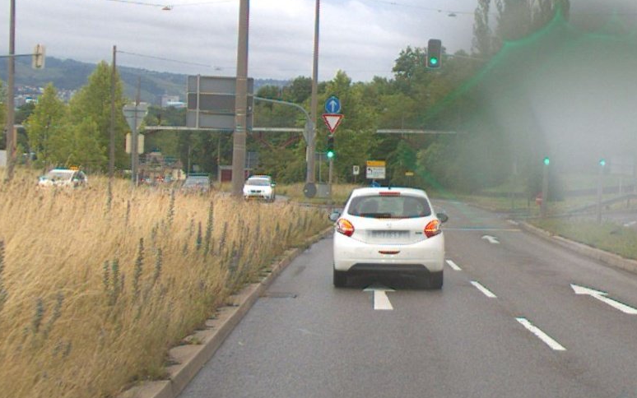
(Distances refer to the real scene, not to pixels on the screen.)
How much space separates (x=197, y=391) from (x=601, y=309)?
25.7ft

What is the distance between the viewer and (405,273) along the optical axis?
1972cm

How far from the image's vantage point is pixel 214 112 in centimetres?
4125

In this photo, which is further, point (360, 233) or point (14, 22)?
point (14, 22)

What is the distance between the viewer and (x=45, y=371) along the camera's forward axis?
25.0 feet

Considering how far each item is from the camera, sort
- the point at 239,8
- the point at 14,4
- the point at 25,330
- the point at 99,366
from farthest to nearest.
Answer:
1. the point at 14,4
2. the point at 239,8
3. the point at 99,366
4. the point at 25,330

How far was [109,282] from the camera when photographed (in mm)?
11466

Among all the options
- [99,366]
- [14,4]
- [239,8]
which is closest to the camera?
[99,366]

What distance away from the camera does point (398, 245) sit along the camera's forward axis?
747 inches

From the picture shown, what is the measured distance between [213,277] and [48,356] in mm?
7464

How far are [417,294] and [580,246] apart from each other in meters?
14.3

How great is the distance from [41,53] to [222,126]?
20.6 metres

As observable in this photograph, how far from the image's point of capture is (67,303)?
8802mm

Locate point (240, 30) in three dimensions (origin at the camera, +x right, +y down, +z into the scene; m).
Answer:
(-2.34, -4.86, 40.71)

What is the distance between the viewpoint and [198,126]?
41337mm

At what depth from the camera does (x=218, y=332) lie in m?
12.5

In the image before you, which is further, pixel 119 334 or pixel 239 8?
pixel 239 8

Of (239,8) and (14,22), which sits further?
(14,22)

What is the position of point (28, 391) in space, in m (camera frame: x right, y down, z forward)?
(-1.56, 0.99, 7.36)

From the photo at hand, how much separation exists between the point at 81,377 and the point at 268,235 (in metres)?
18.1

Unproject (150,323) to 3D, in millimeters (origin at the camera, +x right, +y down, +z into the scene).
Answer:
(-1194, 846, 9639)

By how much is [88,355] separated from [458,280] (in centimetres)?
1305

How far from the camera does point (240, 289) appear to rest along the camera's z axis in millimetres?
15622
